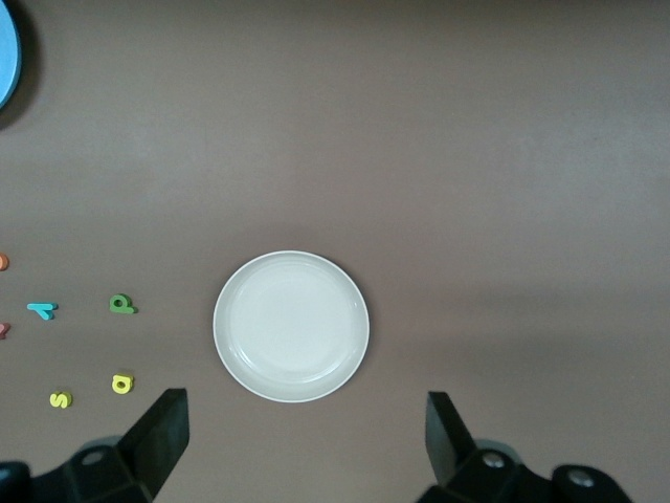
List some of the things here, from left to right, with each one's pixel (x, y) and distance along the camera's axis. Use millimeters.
1. yellow letter: [58, 399], 551 mm
2. yellow letter: [121, 384], 554 mm
3. white plate: [291, 326], 533 mm

